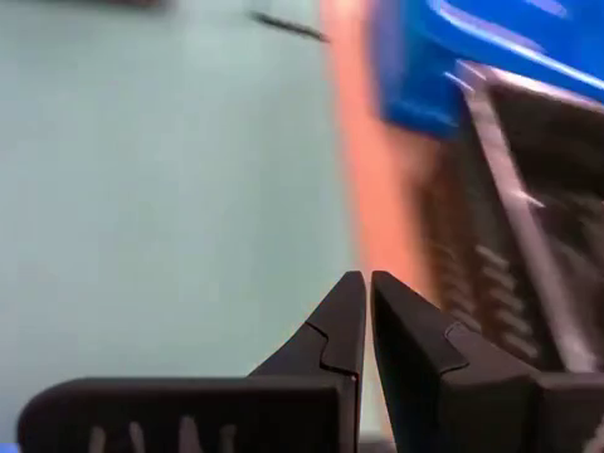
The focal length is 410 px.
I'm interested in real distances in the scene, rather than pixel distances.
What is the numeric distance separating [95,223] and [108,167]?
44 millimetres

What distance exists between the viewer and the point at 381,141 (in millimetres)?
183

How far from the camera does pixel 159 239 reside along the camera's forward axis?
282 millimetres

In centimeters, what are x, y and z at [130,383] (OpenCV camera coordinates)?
(-1.5, 1.4, 3.6)

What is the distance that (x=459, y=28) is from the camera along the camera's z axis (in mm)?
146

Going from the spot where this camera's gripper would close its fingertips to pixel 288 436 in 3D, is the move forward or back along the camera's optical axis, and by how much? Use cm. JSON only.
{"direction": "back", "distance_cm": 7.3}

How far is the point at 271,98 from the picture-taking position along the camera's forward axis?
0.377 meters

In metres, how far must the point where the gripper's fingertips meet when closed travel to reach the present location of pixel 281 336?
0.185

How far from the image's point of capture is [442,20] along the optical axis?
0.475 feet

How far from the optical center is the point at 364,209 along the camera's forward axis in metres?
0.166

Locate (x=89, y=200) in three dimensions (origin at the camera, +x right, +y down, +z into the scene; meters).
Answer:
(-0.138, -0.017, 0.279)

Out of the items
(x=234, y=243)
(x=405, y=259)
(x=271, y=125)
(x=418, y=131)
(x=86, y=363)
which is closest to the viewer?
(x=405, y=259)

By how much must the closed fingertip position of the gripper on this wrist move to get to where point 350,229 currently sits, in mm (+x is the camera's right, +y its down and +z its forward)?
(21, -16, 233)

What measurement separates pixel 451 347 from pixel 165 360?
0.223 meters

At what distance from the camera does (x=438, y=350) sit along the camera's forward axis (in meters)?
0.062

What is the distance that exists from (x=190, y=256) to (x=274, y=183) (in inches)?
3.65

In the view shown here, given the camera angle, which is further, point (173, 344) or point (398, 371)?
point (173, 344)

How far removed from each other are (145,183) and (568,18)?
0.998 ft

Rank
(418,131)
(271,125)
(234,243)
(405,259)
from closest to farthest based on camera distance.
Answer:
(405,259), (418,131), (234,243), (271,125)

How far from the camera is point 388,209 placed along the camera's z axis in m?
0.166

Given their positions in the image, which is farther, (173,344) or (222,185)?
(222,185)

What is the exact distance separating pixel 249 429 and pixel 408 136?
0.171 meters

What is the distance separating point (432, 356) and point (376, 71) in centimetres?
16.9

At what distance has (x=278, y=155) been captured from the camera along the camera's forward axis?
0.350 m

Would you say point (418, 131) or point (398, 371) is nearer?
point (398, 371)

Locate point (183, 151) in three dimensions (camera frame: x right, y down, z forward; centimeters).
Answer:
(-9.0, -5.7, 32.0)

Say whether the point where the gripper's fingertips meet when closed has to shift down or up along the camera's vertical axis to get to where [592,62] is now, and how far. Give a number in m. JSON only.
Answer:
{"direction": "up", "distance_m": 0.117}
